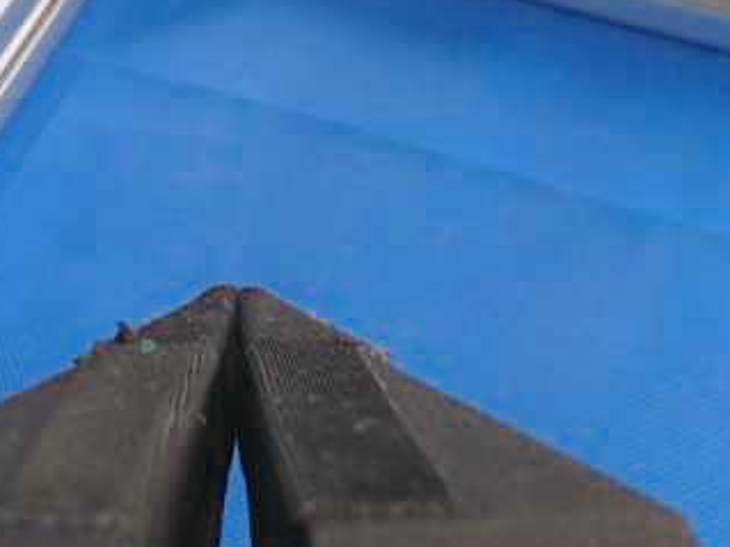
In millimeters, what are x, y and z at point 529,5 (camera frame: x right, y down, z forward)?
(37, -61, 337)

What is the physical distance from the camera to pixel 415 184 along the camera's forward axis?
0.979ft

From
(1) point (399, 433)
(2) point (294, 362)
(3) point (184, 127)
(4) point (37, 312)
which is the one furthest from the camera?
(3) point (184, 127)

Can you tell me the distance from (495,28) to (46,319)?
0.13m

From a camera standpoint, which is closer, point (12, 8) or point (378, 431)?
point (378, 431)

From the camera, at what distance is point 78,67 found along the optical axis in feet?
1.01

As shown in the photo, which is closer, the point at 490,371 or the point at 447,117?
the point at 490,371

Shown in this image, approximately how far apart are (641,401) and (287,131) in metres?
0.09

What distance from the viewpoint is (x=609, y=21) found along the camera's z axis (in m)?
0.34

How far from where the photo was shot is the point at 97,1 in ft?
1.06

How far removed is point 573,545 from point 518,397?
0.20 meters

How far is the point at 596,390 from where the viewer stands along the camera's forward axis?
0.27m

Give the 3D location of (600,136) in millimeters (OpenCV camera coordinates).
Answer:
(49, -29, 313)

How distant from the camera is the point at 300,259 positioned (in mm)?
282

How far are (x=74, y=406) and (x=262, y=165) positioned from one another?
197 millimetres

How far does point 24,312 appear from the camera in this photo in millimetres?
266

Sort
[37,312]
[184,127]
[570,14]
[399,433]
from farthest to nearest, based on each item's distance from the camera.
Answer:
[570,14]
[184,127]
[37,312]
[399,433]

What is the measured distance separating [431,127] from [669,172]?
50 mm

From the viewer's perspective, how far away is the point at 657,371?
276 millimetres

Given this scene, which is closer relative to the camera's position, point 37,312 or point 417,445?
point 417,445

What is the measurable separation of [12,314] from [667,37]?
16.1cm

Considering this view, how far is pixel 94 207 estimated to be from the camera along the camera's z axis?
284mm

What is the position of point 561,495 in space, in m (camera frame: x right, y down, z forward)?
(0.011, 0.012, 0.081)
